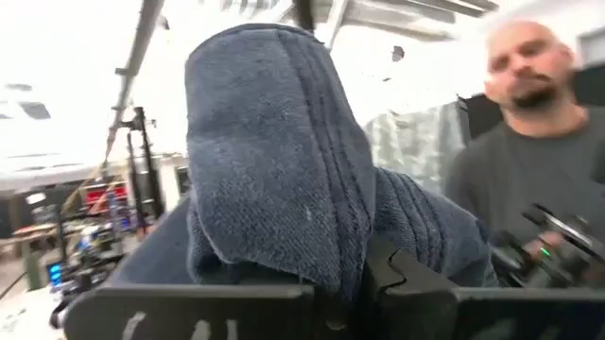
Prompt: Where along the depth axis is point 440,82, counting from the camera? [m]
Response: about 3.73 m

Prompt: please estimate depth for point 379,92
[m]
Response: about 3.75 m

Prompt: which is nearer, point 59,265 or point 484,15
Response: point 59,265

